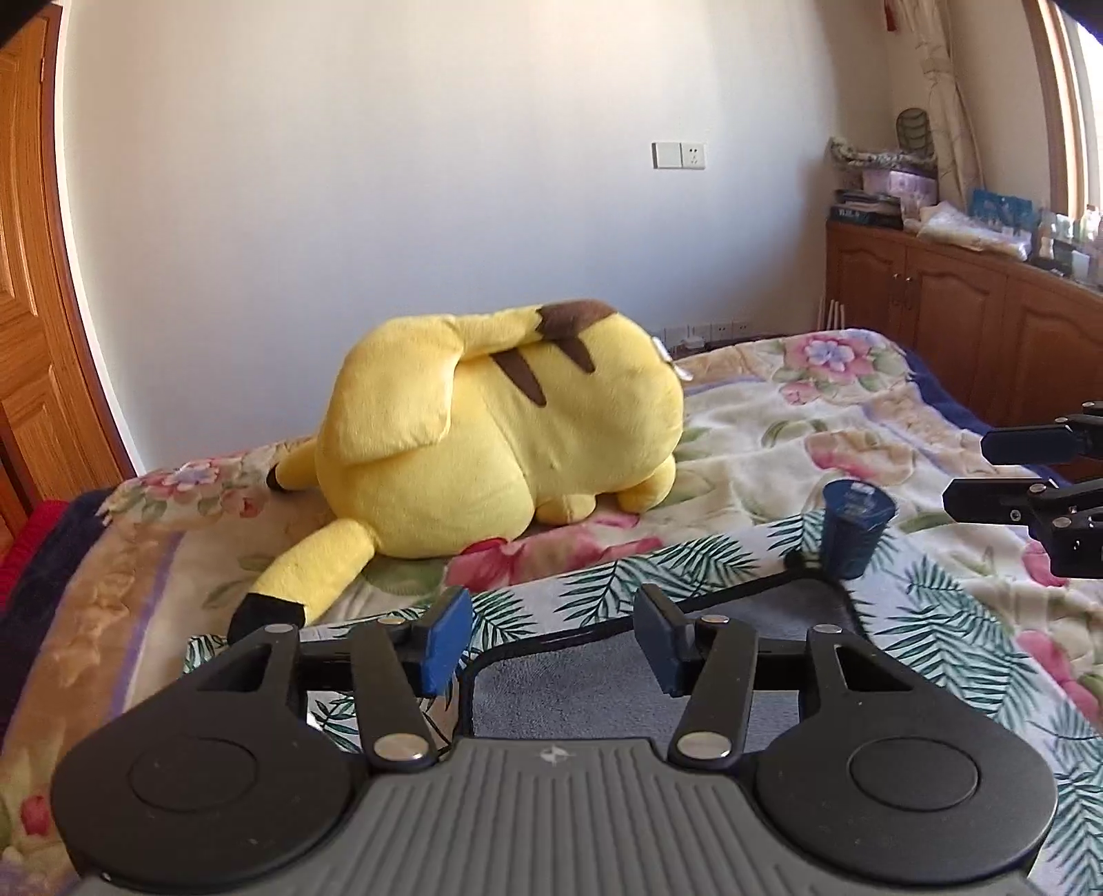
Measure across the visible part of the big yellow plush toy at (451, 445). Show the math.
Actual size ≈ 23.1 cm
Opposite edges: (409, 316), (482, 540)
Size in pixels = √((482 - 409)² + (540 - 316)²) = 236 px
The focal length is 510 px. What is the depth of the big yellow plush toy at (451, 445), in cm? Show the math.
Depth = focal length · actual size / size in pixels = 510 · 23.1 / 236 = 49.9 cm
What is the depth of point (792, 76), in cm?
119.3
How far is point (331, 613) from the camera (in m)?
0.42
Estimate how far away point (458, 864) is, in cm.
4.0
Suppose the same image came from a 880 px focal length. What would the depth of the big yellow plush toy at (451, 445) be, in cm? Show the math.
Depth = focal length · actual size / size in pixels = 880 · 23.1 / 236 = 86.1 cm
